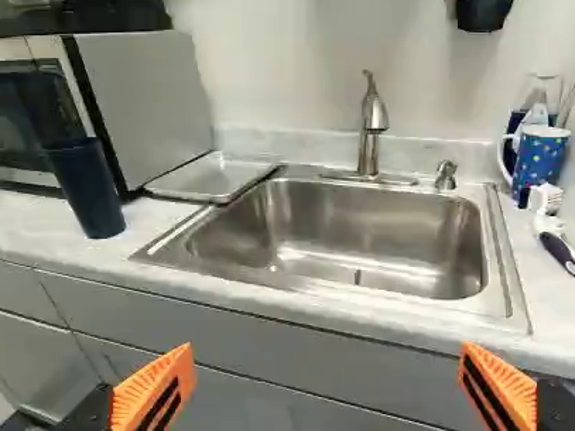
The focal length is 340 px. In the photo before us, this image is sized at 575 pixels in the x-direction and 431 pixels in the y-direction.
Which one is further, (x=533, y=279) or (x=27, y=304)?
(x=27, y=304)

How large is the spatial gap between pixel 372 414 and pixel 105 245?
0.563m

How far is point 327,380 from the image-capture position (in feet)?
1.649

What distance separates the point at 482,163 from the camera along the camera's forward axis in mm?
835

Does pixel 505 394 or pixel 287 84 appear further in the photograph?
pixel 287 84

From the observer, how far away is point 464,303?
1.401 feet

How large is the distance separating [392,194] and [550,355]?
528 millimetres

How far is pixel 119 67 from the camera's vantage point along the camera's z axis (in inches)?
30.25

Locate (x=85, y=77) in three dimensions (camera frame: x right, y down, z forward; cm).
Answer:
(-36.4, -24.4, 70.3)

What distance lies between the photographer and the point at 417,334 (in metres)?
0.397

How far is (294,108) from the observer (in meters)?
1.008

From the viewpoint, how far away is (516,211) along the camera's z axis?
66.9cm

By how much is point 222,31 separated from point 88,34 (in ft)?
1.259

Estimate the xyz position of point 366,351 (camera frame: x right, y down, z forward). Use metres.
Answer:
(0.111, 0.192, 0.442)

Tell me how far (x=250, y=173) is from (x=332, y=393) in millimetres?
626

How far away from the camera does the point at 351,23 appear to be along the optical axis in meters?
0.871

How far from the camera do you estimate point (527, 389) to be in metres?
0.116

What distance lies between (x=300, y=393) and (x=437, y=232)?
502 millimetres

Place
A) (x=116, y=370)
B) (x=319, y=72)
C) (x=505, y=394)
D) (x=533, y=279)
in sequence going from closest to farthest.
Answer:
(x=505, y=394) < (x=533, y=279) < (x=116, y=370) < (x=319, y=72)

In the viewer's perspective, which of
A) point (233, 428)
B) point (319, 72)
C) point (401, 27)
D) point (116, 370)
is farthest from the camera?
point (319, 72)

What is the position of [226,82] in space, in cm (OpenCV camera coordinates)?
(-16.6, -36.4, 105.4)

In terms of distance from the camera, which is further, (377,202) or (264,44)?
(264,44)

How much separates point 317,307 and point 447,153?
0.621 metres
